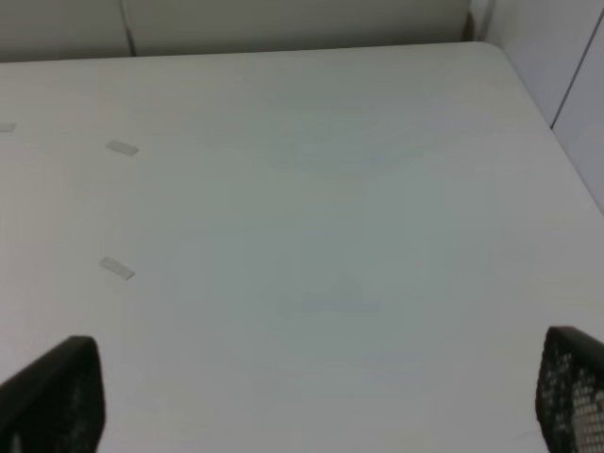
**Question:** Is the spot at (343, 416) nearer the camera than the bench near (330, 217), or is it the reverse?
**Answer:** The spot at (343, 416)

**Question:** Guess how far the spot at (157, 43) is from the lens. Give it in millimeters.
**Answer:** 705 mm

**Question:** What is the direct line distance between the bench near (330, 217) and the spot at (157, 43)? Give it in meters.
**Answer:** 0.350 m

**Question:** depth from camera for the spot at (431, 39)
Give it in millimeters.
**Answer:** 758 mm

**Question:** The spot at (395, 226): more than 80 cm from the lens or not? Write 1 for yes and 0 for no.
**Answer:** 0

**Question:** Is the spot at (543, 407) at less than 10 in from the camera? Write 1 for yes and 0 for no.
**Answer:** 1

